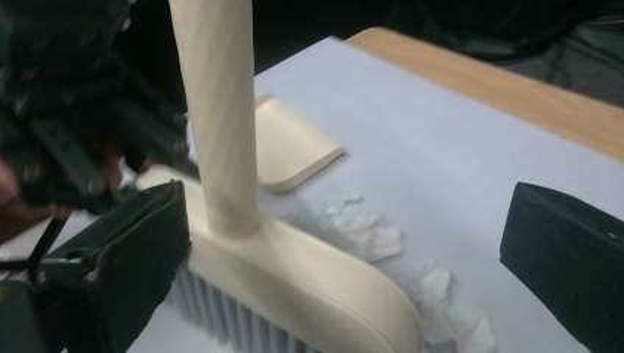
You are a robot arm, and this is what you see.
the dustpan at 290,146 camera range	39.0 centimetres.
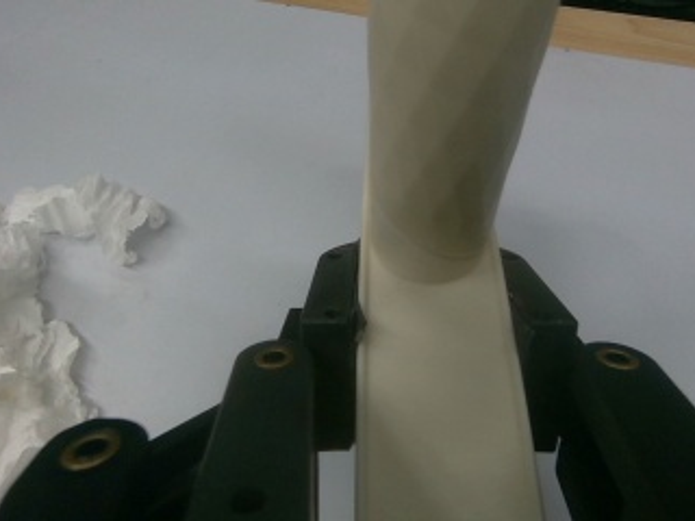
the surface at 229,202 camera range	23.1 centimetres.
